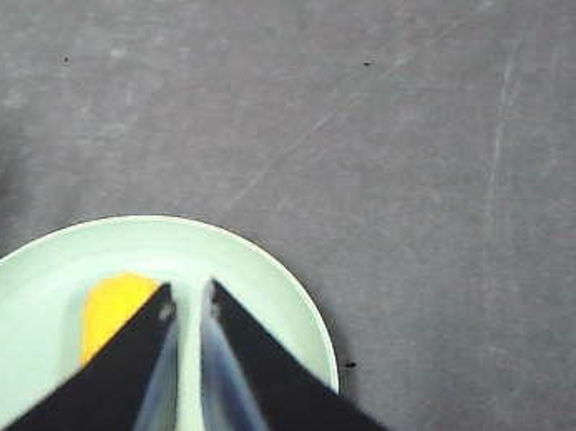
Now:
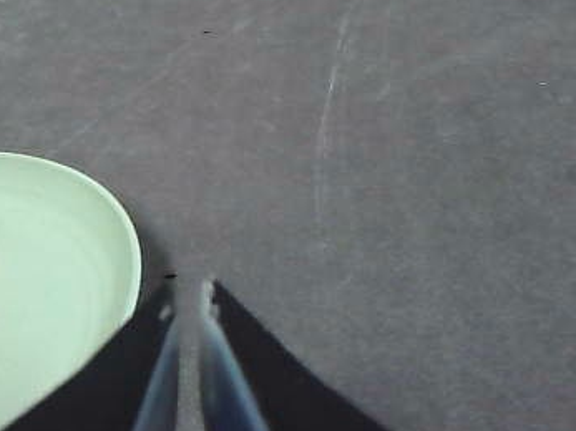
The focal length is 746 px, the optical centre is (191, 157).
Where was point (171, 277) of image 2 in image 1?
[352, 365]
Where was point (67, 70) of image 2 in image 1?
[234, 101]
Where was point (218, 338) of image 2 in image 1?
on the gripper
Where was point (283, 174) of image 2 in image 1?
[451, 258]
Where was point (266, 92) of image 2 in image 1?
[431, 151]
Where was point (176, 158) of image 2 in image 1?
[348, 225]
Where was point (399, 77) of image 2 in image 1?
[566, 147]
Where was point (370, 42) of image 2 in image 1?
[537, 96]
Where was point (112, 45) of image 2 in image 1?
[274, 73]
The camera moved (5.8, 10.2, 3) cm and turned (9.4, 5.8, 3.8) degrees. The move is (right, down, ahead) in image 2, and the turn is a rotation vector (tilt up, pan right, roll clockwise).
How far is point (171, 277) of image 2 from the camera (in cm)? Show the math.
In image 1: (352, 365)
Lens distortion: small
With the camera's turn undone = (352, 365) rotated by (-9.4, -5.8, -3.8) degrees = (300, 490)
Disparity in y = 490 - 277 = 213 px
Pixels from centre = 490 - 157 = 333 px
Depth = (focal length * move down - pixels from centre * move ahead) / disparity = (746 * 10.2 - 333 * 3) / 213 = (7609.2 - 999) / 213 = 6610.2 / 213 = 31.0 cm
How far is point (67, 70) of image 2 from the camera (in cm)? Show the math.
In image 1: (234, 101)
Lens distortion: small
With the camera's turn undone = (234, 101) rotated by (-9.4, -5.8, -3.8) degrees = (159, 223)
Disparity in y = 223 - 70 = 153 px
Pixels from centre = 223 - 157 = 66 px
Depth = (focal length * move down - pixels from centre * move ahead) / disparity = (746 * 10.2 - 66 * 3) / 153 = (7609.2 - 198) / 153 = 7411.2 / 153 = 48.4 cm
